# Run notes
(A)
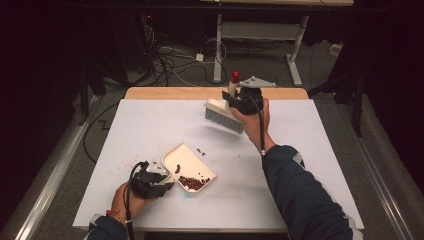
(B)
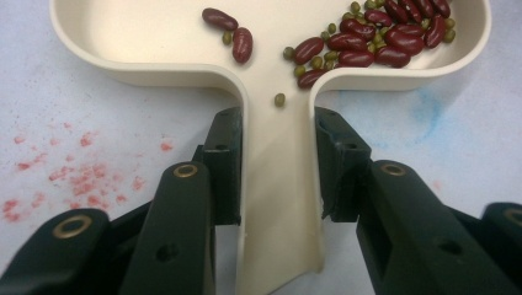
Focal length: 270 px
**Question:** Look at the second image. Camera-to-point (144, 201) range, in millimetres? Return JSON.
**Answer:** {"estimate_mm": 104}

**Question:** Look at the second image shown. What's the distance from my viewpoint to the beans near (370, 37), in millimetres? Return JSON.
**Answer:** {"estimate_mm": 112}

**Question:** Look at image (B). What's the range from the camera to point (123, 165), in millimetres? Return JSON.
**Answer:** {"estimate_mm": 107}

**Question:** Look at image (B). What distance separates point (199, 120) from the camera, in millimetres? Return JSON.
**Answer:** {"estimate_mm": 112}

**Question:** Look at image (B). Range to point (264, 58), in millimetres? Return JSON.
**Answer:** {"estimate_mm": 113}

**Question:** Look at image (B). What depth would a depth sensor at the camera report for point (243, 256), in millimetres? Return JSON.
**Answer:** {"estimate_mm": 88}

